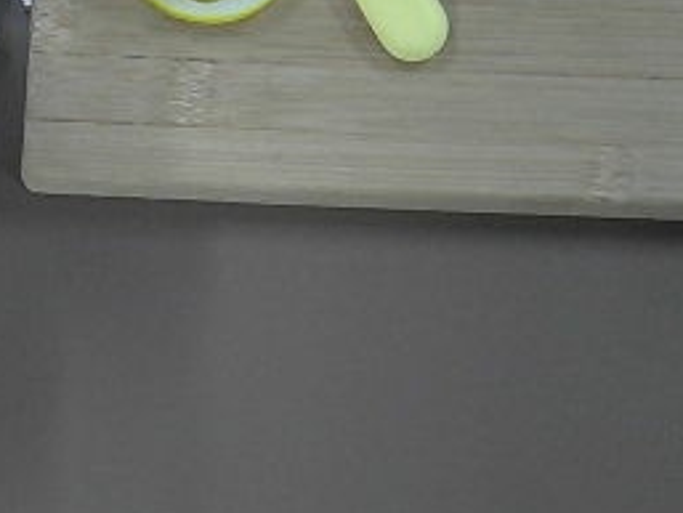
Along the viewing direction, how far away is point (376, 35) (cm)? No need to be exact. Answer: 41 cm
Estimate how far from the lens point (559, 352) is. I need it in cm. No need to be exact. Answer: 41 cm
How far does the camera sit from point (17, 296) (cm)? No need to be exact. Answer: 39 cm
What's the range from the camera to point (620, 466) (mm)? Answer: 404 mm
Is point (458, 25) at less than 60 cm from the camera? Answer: yep
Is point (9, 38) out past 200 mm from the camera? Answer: yep
